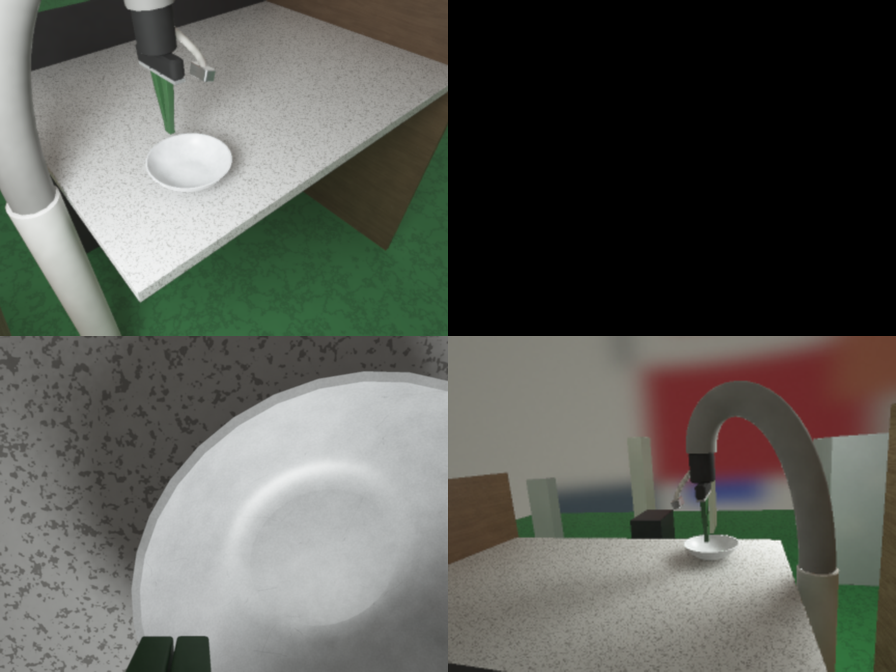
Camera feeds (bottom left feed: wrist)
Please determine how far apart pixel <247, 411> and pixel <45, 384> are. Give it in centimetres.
8.8 centimetres
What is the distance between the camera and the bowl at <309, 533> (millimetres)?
169 millimetres
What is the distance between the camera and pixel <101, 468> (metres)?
0.160 metres
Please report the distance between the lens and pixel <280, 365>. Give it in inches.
6.0 inches
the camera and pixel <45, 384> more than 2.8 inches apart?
yes
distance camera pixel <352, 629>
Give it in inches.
7.3 inches
